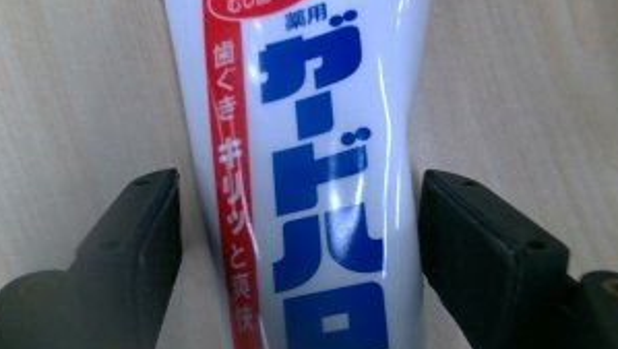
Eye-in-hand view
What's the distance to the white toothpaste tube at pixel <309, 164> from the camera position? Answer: 8 centimetres
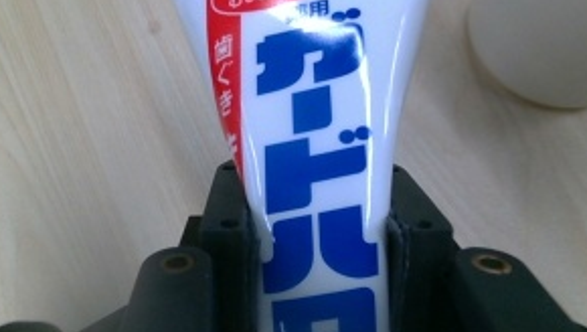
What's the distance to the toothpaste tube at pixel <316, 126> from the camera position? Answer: 8 centimetres
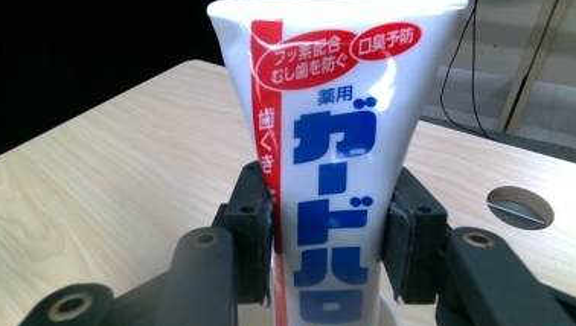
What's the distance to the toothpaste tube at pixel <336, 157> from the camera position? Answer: 8 centimetres
